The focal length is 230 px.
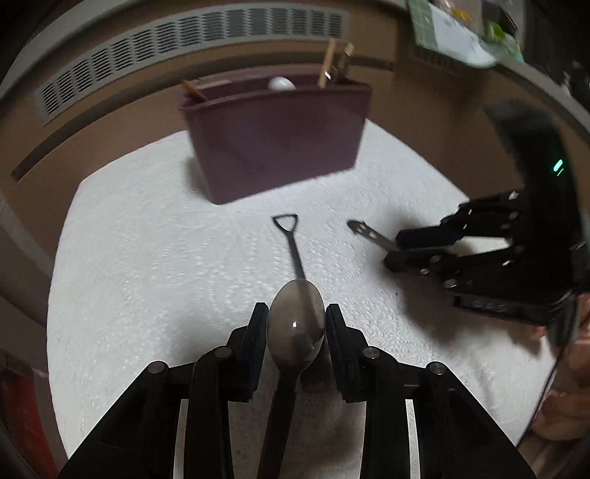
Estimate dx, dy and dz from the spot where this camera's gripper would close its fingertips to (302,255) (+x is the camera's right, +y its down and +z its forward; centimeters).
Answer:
(0.6, -3.0, 5.7)

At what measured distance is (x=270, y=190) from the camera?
0.773 feet

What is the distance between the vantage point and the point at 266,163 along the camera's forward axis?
211 millimetres

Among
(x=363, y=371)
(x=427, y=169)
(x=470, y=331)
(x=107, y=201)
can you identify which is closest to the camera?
(x=363, y=371)

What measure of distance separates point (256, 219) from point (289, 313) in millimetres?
120

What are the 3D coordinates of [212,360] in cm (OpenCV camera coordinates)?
(-3.0, 4.0, 7.1)

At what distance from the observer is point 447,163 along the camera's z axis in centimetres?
74.0

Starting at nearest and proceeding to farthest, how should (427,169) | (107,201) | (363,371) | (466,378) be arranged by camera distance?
(363,371) → (466,378) → (107,201) → (427,169)

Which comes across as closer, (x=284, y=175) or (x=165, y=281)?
(x=165, y=281)

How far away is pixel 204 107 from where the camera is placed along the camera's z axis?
0.142 metres

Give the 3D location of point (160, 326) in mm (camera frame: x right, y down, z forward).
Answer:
(-104, 59, 145)

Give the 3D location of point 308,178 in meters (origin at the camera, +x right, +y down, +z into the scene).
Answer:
(0.015, -0.080, 0.249)

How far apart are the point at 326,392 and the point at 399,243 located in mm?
137

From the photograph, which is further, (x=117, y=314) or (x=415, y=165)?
(x=415, y=165)

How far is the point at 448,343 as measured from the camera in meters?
0.139

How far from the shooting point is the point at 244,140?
181 mm

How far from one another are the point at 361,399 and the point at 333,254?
13.3 centimetres

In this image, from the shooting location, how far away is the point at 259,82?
0.201m

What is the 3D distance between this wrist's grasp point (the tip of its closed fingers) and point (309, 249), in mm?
70

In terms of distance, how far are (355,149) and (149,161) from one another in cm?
29.9

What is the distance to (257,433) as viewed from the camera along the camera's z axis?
4.18 inches

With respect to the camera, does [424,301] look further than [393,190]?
No

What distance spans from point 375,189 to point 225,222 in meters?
0.167

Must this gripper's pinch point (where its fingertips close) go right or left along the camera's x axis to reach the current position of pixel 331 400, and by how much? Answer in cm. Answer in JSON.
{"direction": "right", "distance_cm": 2.3}

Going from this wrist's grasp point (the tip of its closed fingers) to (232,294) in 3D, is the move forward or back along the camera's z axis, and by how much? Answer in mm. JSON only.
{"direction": "forward", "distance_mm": 34}

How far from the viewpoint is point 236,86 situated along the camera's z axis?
0.194 meters

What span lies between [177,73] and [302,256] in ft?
1.206
